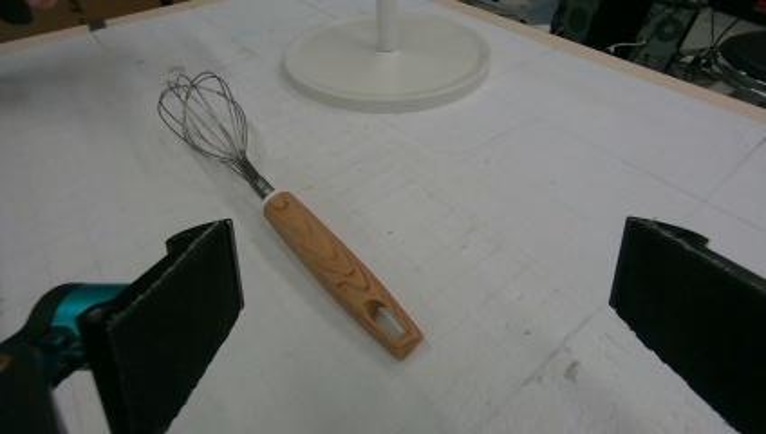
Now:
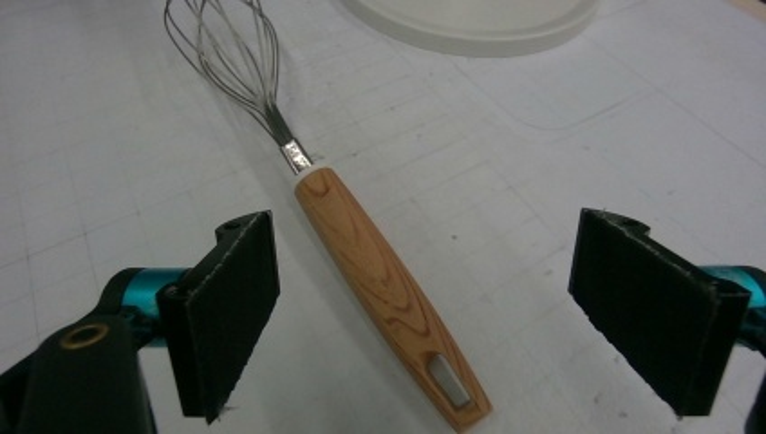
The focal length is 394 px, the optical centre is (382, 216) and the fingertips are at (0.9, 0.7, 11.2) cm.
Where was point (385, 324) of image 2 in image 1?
[336, 288]
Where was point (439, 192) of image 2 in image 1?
[377, 204]
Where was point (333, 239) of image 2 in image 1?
[293, 236]
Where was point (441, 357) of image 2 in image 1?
[382, 308]
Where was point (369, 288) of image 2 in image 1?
[322, 265]
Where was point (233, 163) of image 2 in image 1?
[215, 204]
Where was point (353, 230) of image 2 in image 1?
[307, 228]
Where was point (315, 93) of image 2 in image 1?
[277, 151]
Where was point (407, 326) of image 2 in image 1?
[352, 285]
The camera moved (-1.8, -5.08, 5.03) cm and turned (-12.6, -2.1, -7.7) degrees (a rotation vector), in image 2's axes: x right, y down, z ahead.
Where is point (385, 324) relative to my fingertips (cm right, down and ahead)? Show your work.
Match in image 1: (336, 288)
Lens distortion: small
Without the rotation = (336, 288) rotated by (12.6, 2.1, 7.7) degrees = (348, 195)
Shift in y = 195 − 324 = -129 px
Pixels from centre = 195 − 216 = -21 px
Depth = (focal length × move down − pixels from centre × move ahead) / shift = (394 × (-5.08) − (-21) × 5.03) / (-129) = (-2001.52 − (-105.63)) / (-129) = -1895.89 / (-129) = 14.7 cm
Right of the camera = (x − centre x) × depth / focal length = (385 − 382) × 14.7 / 394 = 0.1 cm
Down from the camera = (y − centre y) × depth / focal length = (324 − 216) × 14.7 / 394 = 4.0 cm
From the fingertips = (right, down, depth) − fingertips = (0.1, 4.0, 14.7) − (0.9, 0.7, 11.2) = (-0.8, 3.3, 3.5) cm
Between the fingers? no
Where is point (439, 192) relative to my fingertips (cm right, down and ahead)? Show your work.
Match in image 1: (377, 204)
Lens distortion: small
Without the rotation = (377, 204) rotated by (12.6, 2.1, 7.7) degrees = (399, 116)
Shift in y = 116 − 192 = -76 px
Pixels from centre = 116 − 216 = -100 px
Depth = (focal length × move down − pixels from centre × move ahead) / shift = (394 × (-5.08) − (-100) × 5.03) / (-76) = (-2001.52 − (-503)) / (-76) = -1498.52 / (-76) = 19.7 cm
Right of the camera = (x − centre x) × depth / focal length = (439 − 382) × 19.7 / 394 = 2.8 cm
Down from the camera = (y − centre y) × depth / focal length = (192 − 216) × 19.7 / 394 = -1.2 cm
From the fingertips = (right, down, depth) − fingertips = (2.8, -1.2, 19.7) − (0.9, 0.7, 11.2) = (1.9, -1.9, 8.5) cm
Between the fingers? no
